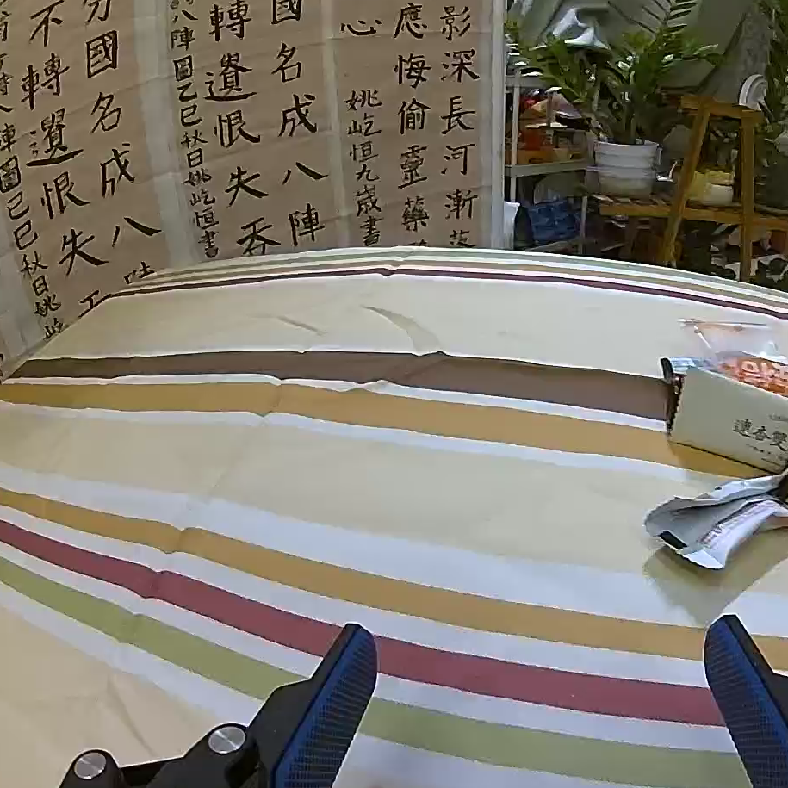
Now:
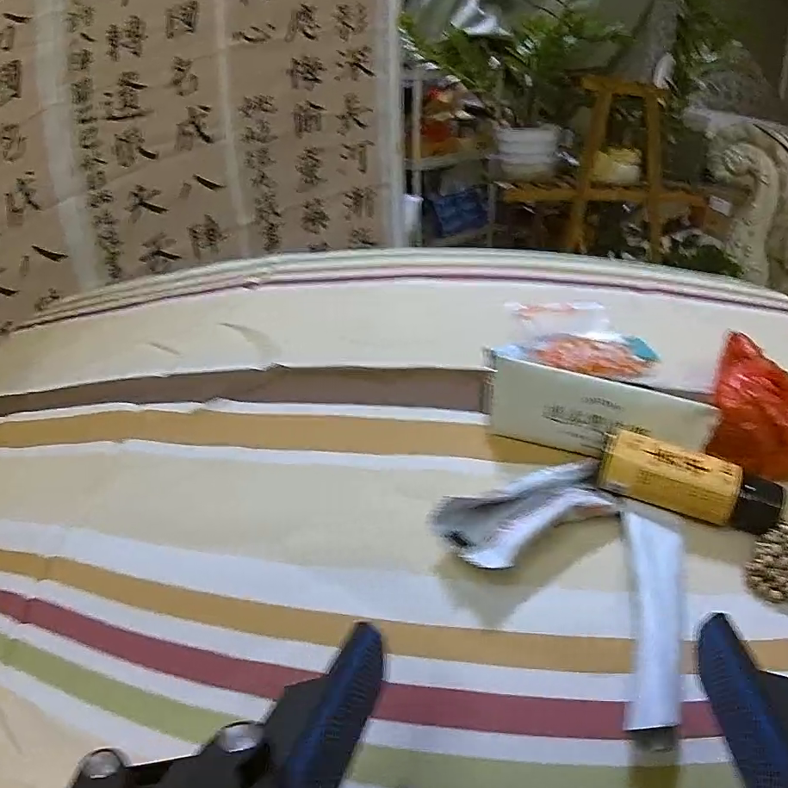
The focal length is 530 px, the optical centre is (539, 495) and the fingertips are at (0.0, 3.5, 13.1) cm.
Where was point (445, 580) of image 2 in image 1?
[654, 578]
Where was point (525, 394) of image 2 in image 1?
[716, 406]
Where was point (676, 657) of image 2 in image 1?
out of view
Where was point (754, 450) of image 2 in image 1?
out of view
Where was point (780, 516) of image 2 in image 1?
out of view
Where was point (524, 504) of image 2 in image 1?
[728, 510]
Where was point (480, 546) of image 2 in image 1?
[694, 547]
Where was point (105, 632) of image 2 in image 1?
[261, 614]
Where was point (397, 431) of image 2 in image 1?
[581, 430]
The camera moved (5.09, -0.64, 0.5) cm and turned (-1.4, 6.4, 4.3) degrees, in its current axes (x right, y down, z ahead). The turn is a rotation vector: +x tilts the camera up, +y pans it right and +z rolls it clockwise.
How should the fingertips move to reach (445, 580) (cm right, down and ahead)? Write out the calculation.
Same point in image 1: (654, 578)
Lens distortion: small
With the camera's turn undone = (654, 578) rotated by (1.4, -6.4, -4.3) degrees = (598, 557)
Shift in x = 598 - 445 = 153 px
Pixels from centre = 598 - 539 = 59 px
Depth = (focal length * move right - pixels from centre * move ahead) / shift = (530 * 5.09 - 59 * 0.5) / 153 = (2697.7 - 29.5) / 153 = 2668.2 / 153 = 17.4 cm
Right of the camera = (x - centre x) * depth / focal length = (445 - 539) * 17.4 / 530 = -3.1 cm
Down from the camera = (y - centre y) * depth / focal length = (580 - 495) * 17.4 / 530 = 2.8 cm
From the fingertips = (right, down, depth) - fingertips = (-3.1, 2.8, 17.4) - (0.0, 3.5, 13.1) = (-3.1, -0.7, 4.3) cm
Between the fingers? no
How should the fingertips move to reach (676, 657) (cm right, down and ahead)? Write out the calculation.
Same point in image 1: out of view, so can't triangulate
Depth ≈ 14.9 cm
Right of the camera ≈ 4.1 cm
Down from the camera ≈ 4.8 cm
From the fingertips = (right, down, depth) - fingertips = (4.1, 4.8, 14.9) - (0.0, 3.5, 13.1) = (4.1, 1.3, 1.8) cm
Between the fingers? maybe
